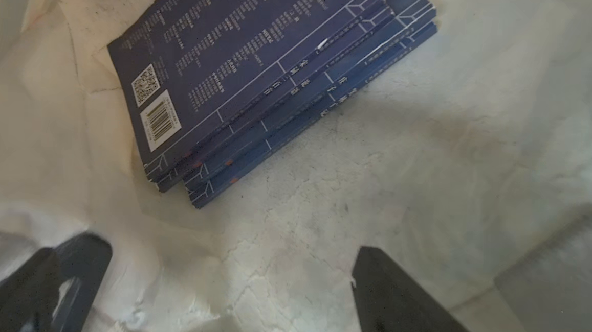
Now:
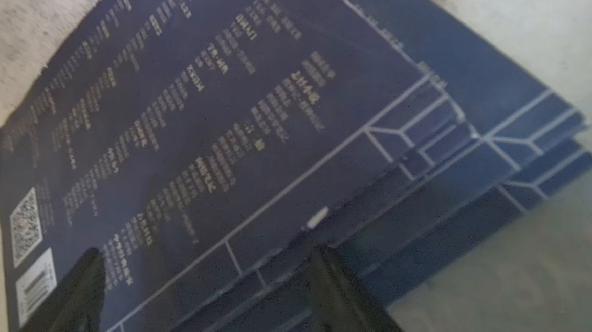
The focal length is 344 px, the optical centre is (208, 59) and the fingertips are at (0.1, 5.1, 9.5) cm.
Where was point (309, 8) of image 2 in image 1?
out of view
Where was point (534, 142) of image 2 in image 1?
[414, 16]
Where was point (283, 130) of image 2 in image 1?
[308, 11]
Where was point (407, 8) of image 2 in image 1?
out of view
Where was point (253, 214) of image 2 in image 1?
[291, 48]
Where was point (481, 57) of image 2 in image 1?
out of view
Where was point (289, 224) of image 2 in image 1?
[309, 49]
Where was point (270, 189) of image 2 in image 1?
[300, 37]
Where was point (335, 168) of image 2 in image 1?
[331, 24]
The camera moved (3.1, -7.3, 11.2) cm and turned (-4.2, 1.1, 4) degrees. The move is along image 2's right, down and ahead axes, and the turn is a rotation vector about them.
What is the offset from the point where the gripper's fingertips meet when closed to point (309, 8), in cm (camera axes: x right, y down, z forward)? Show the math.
In image 1: out of view, so can't triangulate
Estimated depth ≈ 10.7 cm
Right of the camera = (x − centre x) × depth / focal length = (309 − 208) × 10.7 / 344 = 3.1 cm
Down from the camera = (y − centre y) × depth / focal length = (8 − 59) × 10.7 / 344 = -1.6 cm
Offset = (right, down, depth) − fingertips = (3.1, -1.6, 10.7) − (0.1, 5.1, 9.5) = (3.0, -6.7, 1.2) cm
Between the fingers? no
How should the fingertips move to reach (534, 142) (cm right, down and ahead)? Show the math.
In image 1: (414, 16)
Lens distortion: small, but non-square pixels can throw off triangulation
Estimated depth ≈ 8.3 cm
Right of the camera = (x − centre x) × depth / focal length = (534 − 208) × 8.3 / 344 = 7.9 cm
Down from the camera = (y − centre y) × depth / focal length = (142 − 59) × 8.3 / 344 = 2.0 cm
Offset = (right, down, depth) − fingertips = (7.9, 2.0, 8.3) − (0.1, 5.1, 9.5) = (7.8, -3.1, -1.2) cm
Between the fingers? no
